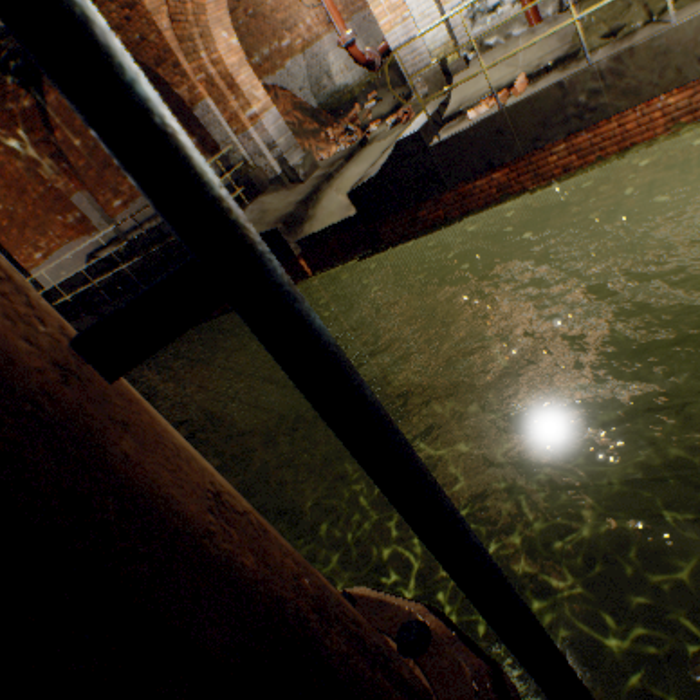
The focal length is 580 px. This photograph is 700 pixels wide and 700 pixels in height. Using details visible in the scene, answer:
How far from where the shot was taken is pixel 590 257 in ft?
28.8

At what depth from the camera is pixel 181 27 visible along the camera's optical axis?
11686 millimetres

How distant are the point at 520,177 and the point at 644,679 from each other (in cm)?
685

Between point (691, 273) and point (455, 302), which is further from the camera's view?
point (455, 302)

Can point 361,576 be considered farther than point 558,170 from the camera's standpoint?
Yes

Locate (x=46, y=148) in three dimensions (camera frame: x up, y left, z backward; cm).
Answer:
(460, 697, -1487)

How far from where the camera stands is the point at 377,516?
35.9ft

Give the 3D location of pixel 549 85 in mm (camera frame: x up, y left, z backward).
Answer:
(3432, -2651, -7610)

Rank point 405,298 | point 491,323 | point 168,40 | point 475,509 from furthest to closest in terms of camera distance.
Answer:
point 168,40 > point 405,298 > point 491,323 > point 475,509

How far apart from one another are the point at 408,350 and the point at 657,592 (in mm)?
6476

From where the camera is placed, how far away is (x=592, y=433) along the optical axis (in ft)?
29.8

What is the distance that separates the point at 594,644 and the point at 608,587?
2.74 ft

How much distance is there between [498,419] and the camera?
1048 cm

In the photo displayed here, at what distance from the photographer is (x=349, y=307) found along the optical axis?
11.7 meters

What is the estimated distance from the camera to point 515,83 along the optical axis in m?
8.51

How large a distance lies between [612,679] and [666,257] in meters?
5.90

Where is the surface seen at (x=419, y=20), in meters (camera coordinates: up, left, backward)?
(5.29, -1.19, -9.76)

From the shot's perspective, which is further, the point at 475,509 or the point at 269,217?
the point at 269,217

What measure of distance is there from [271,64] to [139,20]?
622 cm

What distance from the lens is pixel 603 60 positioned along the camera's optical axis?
7.12 metres

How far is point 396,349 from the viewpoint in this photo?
1192 cm

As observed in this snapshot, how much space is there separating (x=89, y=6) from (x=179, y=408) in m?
16.2

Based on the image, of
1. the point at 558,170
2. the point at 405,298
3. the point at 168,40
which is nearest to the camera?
the point at 558,170
